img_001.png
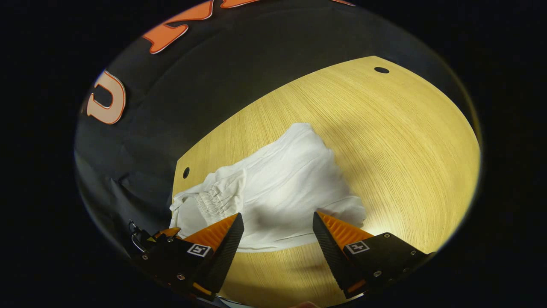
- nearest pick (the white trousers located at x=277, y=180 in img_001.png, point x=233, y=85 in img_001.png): The white trousers located at x=277, y=180 in img_001.png.
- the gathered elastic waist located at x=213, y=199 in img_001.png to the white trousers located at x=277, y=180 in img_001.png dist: 12.7 centimeters.
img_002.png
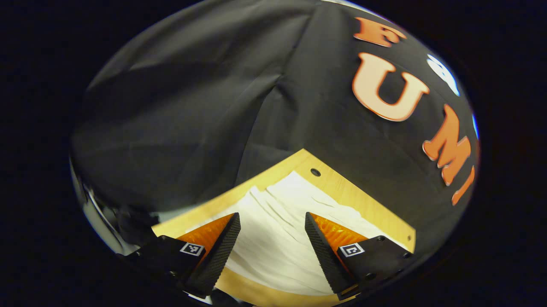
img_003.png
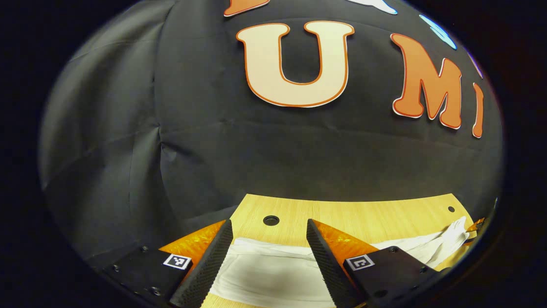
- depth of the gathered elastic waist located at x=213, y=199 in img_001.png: 22.7 centimeters.
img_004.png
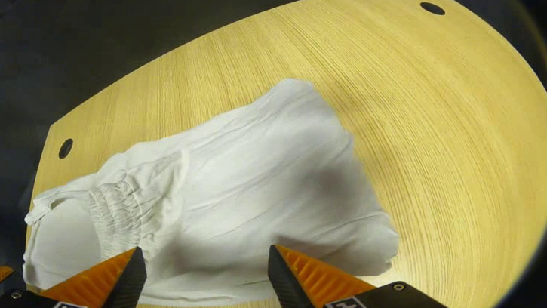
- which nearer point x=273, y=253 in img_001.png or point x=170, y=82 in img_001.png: Point x=273, y=253 in img_001.png.
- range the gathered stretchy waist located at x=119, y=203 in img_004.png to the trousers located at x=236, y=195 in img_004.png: 11.2 centimeters.
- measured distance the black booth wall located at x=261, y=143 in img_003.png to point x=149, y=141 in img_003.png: 34.5 centimeters.
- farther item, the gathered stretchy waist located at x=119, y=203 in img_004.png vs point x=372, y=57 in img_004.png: Point x=372, y=57 in img_004.png.
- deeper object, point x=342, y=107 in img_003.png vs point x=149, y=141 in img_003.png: Point x=149, y=141 in img_003.png.
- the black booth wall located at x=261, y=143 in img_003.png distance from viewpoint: 37.1 centimeters.
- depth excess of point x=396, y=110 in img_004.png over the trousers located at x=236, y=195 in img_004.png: 5.1 centimeters.
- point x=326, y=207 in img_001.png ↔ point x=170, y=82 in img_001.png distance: 53.4 centimeters.
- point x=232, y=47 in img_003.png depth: 28.1 centimeters.
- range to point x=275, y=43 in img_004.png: 36.7 centimeters.
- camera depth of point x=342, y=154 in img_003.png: 32.7 centimeters.
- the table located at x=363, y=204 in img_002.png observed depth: 46.6 centimeters.
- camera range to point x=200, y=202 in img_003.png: 46.9 centimeters.
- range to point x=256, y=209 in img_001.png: 20.9 centimeters.
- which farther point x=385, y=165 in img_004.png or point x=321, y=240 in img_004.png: Point x=385, y=165 in img_004.png.
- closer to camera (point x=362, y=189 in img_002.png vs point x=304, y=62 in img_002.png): Point x=304, y=62 in img_002.png.
